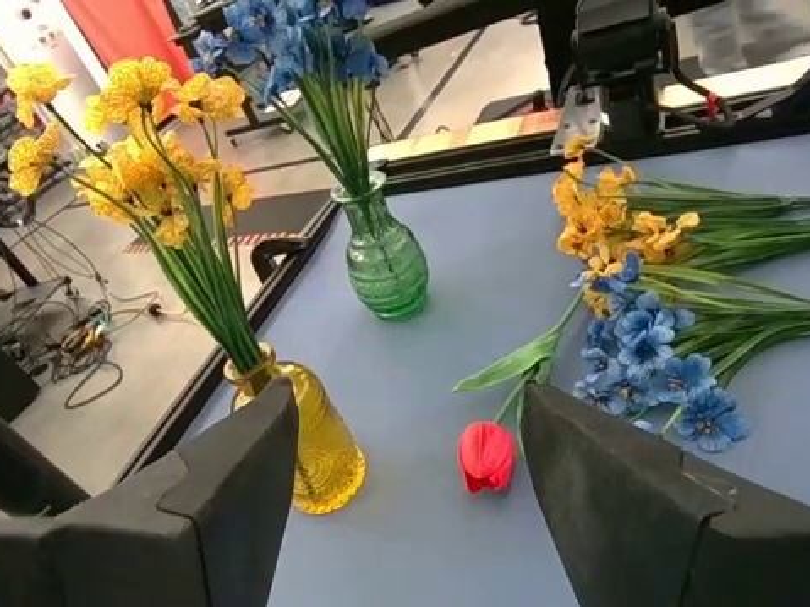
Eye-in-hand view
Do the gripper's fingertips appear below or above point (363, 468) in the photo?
Above.
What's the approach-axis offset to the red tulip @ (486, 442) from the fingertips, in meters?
0.197 meters.
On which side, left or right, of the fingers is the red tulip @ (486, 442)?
Right.
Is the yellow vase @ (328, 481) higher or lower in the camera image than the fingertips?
Lower.
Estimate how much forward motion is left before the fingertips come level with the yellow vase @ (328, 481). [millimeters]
213 millimeters.
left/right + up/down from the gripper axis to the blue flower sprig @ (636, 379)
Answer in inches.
6.3 inches to the right; 3.9 inches down.
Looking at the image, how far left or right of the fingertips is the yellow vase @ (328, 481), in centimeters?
3.3 centimeters to the left.
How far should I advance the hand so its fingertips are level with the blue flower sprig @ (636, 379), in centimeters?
20.6 centimeters.
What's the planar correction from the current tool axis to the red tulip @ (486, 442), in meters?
0.067 meters to the right; 0.139 meters down.
